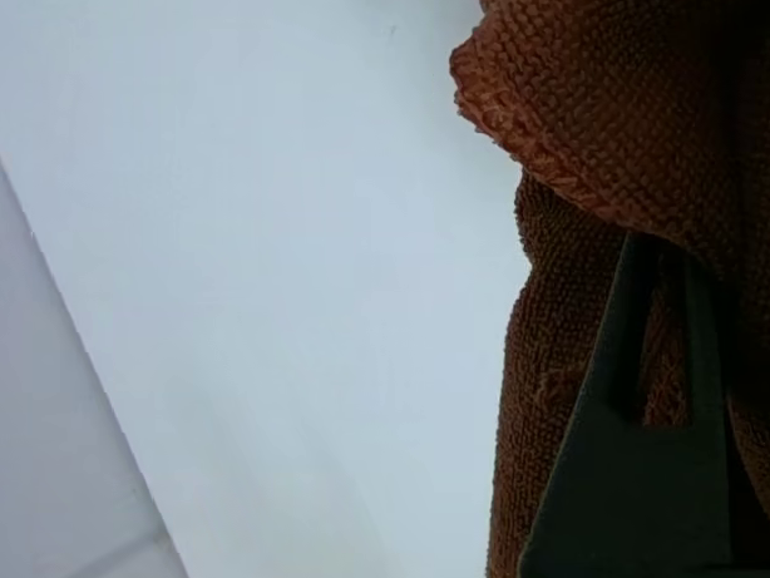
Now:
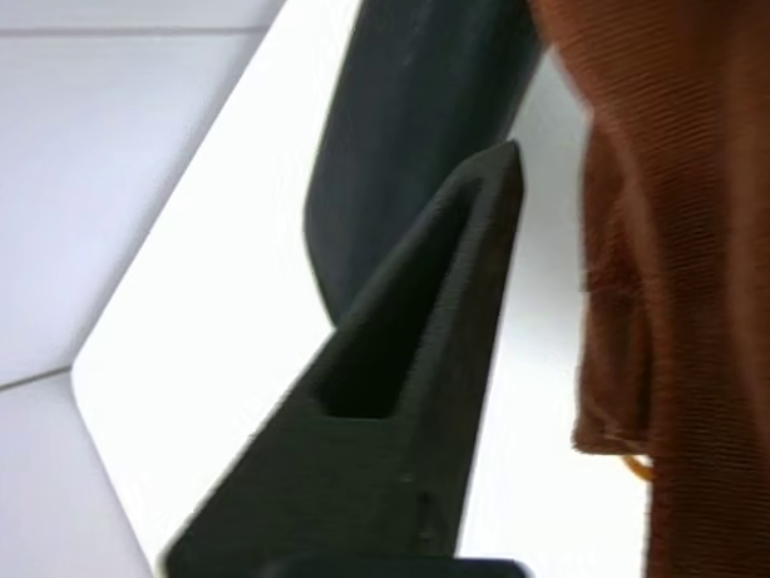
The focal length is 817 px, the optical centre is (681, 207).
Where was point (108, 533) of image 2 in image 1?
[1, 202]
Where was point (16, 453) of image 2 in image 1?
out of view
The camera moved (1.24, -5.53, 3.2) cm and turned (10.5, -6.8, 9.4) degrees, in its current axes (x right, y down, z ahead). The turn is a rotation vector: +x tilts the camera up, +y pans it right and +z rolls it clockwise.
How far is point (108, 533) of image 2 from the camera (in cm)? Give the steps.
Match in image 1: (1, 202)
Lens distortion: too large to triangulate
Depth ~ 57.7 cm
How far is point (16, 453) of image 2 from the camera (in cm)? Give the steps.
Match in image 1: out of view, so can't triangulate
Depth ~ 56.3 cm
